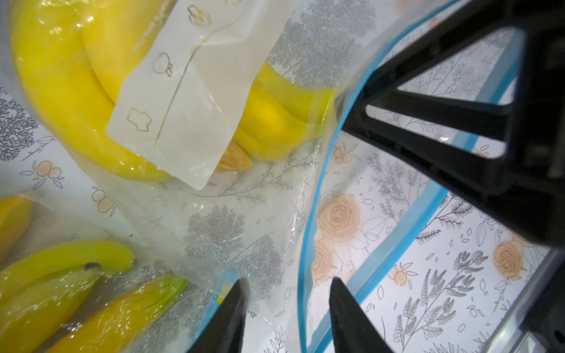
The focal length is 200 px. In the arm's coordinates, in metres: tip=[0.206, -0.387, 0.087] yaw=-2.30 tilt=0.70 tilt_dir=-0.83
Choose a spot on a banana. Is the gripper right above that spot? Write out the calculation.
Banana: pixel (109, 331)
Spot straight below the gripper: (277, 260)
Error right in the image ≈ -0.105 m
Error up in the image ≈ -0.032 m
Image right, in the arm's axes = (cos(yaw), sin(yaw)) = (cos(-2.30), sin(-2.30)) = (-0.666, -0.746)
Image up, in the arm's axes = (-sin(yaw), cos(yaw)) = (0.746, -0.666)
Move = error right × image right + error up × image up = -0.105 × (-0.666, -0.746) + (-0.032) × (0.746, -0.666) = (0.046, 0.100) m
Target = tip + move = (0.206, -0.387) + (0.046, 0.100) = (0.252, -0.287) m
Distance to move = √(0.046² + 0.100²) = 0.110 m
Lined up (within 0.02 m)? 0.110 ≥ 0.02, so no
